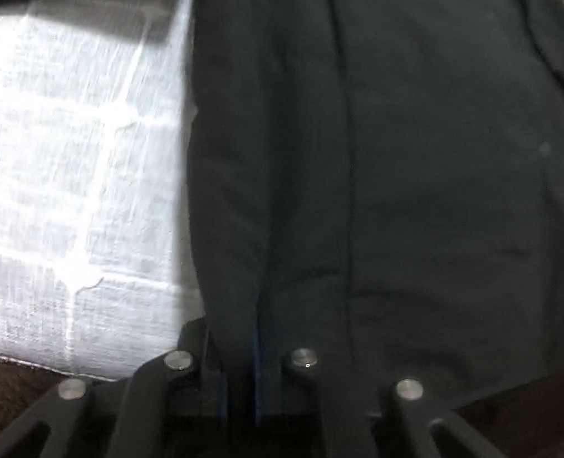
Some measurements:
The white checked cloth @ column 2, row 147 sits 9.9cm from the camera.
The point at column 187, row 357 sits 8.4cm from the camera.
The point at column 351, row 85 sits 15.4cm from the camera.
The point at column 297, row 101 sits 13.9cm from the camera.
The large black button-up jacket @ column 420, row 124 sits 16.1cm from the camera.
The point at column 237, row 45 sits 12.6cm from the camera.
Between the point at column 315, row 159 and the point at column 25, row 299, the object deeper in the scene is the point at column 315, row 159.
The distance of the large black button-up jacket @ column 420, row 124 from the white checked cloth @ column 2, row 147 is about 19.4cm.
